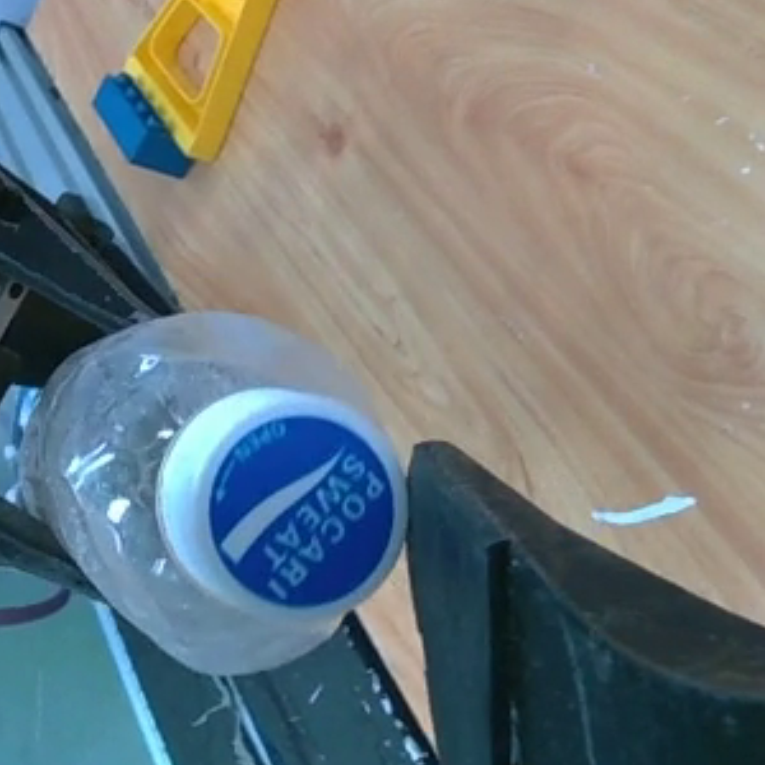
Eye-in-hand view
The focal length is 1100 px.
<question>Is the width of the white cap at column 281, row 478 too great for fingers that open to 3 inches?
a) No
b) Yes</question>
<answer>a)</answer>
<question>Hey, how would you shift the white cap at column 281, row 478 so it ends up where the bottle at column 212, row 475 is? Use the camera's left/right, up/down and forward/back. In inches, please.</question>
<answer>0.3 inches to the left, 0.0 inches up, 0.0 inches back.</answer>
